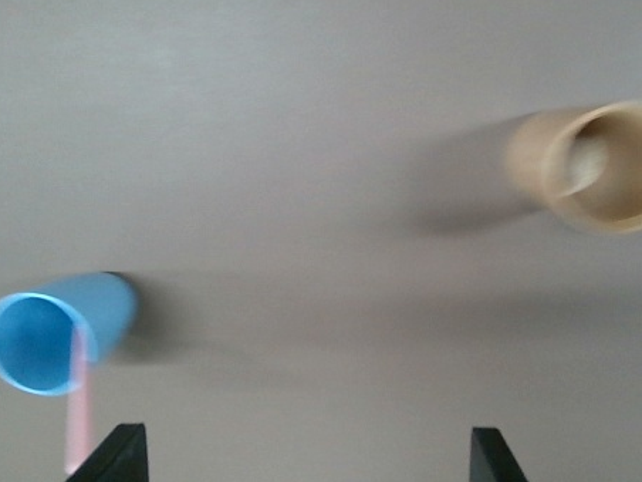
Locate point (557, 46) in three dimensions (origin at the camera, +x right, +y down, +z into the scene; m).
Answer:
(0.186, -0.153, 0.421)

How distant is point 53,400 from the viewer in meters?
0.536

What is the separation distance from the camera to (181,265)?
1.617 ft

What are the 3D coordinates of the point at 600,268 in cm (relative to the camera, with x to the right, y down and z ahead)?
(23.8, 2.3, 45.5)

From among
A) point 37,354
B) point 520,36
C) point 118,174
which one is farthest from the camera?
point 118,174

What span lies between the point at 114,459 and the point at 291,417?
399 mm

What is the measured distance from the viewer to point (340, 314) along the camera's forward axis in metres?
0.488

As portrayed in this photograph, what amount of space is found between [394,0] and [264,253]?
23.3 cm

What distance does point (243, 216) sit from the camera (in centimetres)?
47.7

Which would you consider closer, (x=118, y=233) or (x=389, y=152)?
(x=389, y=152)

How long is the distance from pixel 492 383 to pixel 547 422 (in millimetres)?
65

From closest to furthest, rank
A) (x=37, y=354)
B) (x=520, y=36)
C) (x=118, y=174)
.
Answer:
(x=520, y=36) < (x=37, y=354) < (x=118, y=174)

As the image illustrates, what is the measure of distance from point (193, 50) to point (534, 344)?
38.3 cm

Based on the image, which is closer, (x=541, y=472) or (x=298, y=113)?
(x=298, y=113)

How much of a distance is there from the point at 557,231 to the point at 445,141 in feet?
0.400

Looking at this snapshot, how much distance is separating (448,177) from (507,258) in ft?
0.286

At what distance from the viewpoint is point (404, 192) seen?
459mm

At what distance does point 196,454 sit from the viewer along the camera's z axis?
0.533 metres

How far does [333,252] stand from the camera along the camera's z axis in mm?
476

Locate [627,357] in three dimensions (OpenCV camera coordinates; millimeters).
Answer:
(271, 103, 470)

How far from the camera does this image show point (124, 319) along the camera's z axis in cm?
47.0

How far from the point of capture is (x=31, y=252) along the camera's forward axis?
50.5 cm

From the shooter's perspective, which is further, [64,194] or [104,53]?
[64,194]
